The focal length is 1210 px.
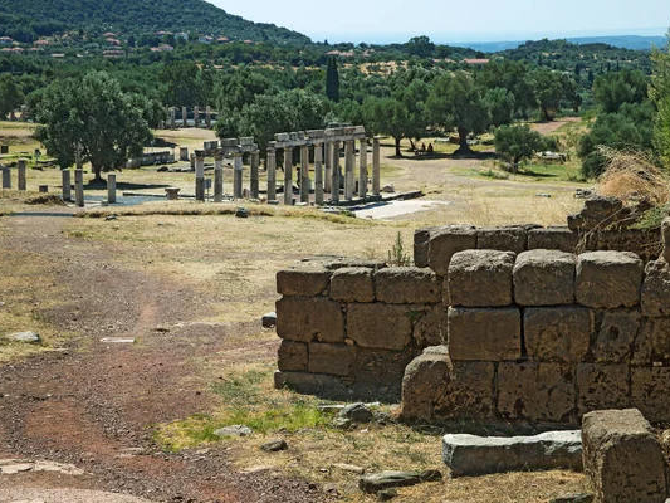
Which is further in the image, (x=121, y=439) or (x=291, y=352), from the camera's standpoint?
(x=291, y=352)

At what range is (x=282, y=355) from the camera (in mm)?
16463

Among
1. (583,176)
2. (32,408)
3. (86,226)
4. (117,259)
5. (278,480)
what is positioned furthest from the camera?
(583,176)

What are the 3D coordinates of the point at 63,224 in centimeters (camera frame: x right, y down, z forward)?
(-880, -88, 3942)

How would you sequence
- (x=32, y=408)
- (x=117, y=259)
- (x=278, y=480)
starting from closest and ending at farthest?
(x=278, y=480) → (x=32, y=408) → (x=117, y=259)

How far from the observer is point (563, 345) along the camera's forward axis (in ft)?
43.3

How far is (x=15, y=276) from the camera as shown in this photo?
2806cm

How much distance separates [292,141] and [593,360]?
147ft

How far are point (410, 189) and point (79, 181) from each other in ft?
67.1

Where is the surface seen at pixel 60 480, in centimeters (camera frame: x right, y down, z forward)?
(-266, 223, 1182)

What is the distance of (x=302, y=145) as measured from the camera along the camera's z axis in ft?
192

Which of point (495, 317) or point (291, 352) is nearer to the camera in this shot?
point (495, 317)

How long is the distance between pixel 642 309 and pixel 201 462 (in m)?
5.02

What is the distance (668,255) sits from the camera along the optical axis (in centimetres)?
1300

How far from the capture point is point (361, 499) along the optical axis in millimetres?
11506

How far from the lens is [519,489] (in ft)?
36.3

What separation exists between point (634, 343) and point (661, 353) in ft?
1.05

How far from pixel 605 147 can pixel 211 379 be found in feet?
20.7

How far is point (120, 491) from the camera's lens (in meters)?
11.7

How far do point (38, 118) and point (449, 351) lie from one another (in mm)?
59725

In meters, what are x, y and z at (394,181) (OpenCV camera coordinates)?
(3.43, -4.05, 70.40)

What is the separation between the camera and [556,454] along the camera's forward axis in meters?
11.7

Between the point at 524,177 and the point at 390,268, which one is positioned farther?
the point at 524,177
